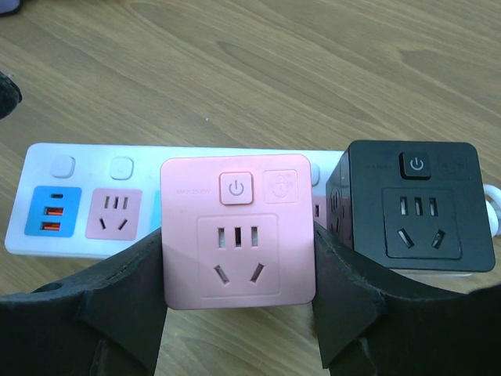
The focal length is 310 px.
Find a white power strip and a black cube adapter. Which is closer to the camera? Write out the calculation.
White power strip: pixel (88, 168), depth: about 21.0 cm
Black cube adapter: pixel (405, 200), depth: about 13.6 cm
Comparison: 13.6 < 21.0
Answer: black cube adapter
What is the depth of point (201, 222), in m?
0.118
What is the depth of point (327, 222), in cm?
19.1
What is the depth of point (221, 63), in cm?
26.4
